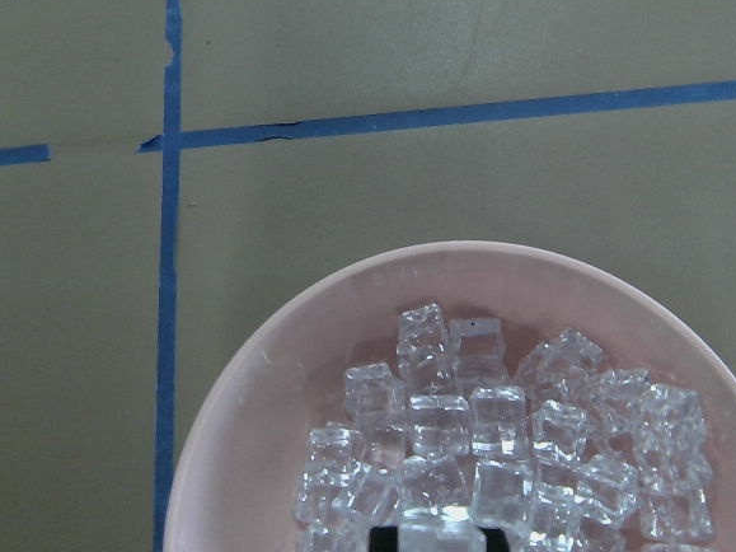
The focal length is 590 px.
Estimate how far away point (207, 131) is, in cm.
32.9
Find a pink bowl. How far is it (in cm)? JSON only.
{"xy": [280, 387], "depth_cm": 23.3}
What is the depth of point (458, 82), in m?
0.321
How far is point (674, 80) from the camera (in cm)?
31.0
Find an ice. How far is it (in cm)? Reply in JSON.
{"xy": [439, 417], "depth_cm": 25.2}
